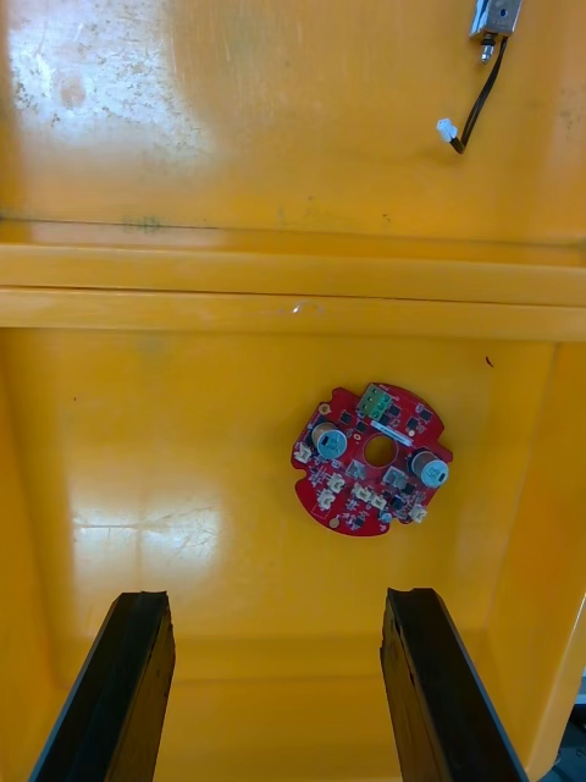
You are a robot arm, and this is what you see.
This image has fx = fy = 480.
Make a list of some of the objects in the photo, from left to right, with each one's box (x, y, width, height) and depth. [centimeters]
1. yellow plastic tray: [0, 0, 586, 782], 23.2 cm
2. red circuit board: [292, 382, 161, 154], 27.5 cm

